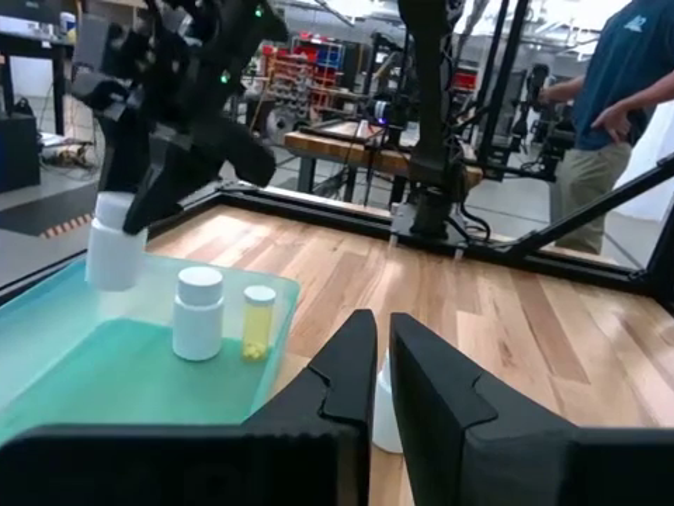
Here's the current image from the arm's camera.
Suppose the small yellowish bottle at (259, 294) slid a tiny bit left within the picture. Would its on-screen distance from the white bottle at (114, 257) grow?
(A) yes
(B) no
=> (B)
To check whether a tray fits between them, you run a ruler from the small yellowish bottle at (259, 294) toward the white bottle at (114, 257). Which way in the picture does it point, right or left?
(A) right
(B) left
=> (B)
